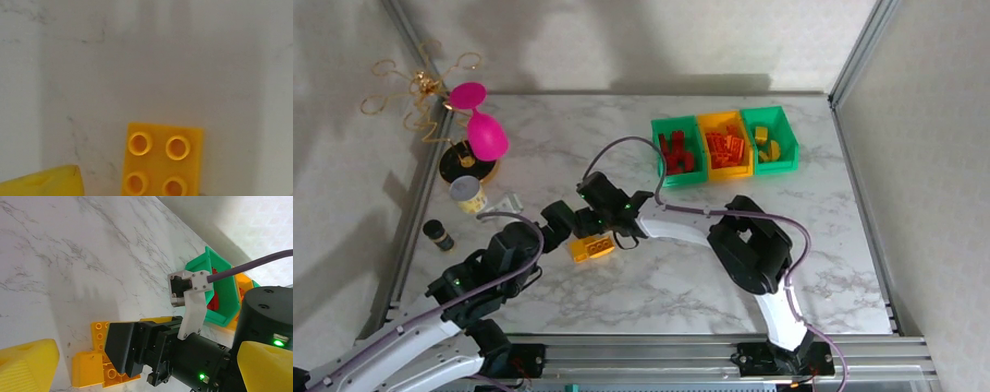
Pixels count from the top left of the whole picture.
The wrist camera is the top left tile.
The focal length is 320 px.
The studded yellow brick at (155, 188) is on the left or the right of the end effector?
The studded yellow brick at (155, 188)? left.
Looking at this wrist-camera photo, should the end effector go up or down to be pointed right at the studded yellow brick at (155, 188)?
Down, in the camera frame.
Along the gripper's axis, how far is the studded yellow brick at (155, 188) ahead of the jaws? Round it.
I'd say 0.02m.
